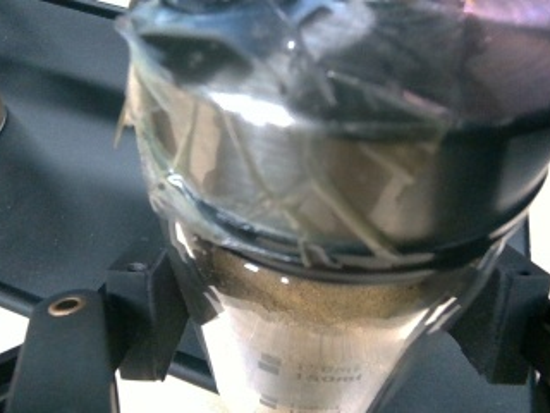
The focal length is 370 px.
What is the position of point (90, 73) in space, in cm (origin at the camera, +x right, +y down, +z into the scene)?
(-14.5, -10.5, 29.2)

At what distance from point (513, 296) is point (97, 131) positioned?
0.843ft

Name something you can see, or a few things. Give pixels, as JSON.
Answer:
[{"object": "glass flask", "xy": [317, 345]}]

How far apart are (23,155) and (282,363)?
0.240 m

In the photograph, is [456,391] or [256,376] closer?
[256,376]

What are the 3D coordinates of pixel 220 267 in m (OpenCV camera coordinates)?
(-0.009, 0.010, 0.062)

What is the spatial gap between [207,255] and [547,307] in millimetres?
67

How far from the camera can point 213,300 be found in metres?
0.071

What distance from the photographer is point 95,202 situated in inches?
8.69

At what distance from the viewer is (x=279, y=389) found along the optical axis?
0.083 m

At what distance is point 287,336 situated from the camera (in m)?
0.068

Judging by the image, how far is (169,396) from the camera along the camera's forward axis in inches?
7.22

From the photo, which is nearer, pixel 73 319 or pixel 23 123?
pixel 73 319

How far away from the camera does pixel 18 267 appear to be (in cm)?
19.7

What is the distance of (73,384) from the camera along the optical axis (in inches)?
1.96

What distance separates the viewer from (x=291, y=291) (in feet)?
0.197

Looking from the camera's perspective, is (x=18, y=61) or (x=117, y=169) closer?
(x=117, y=169)
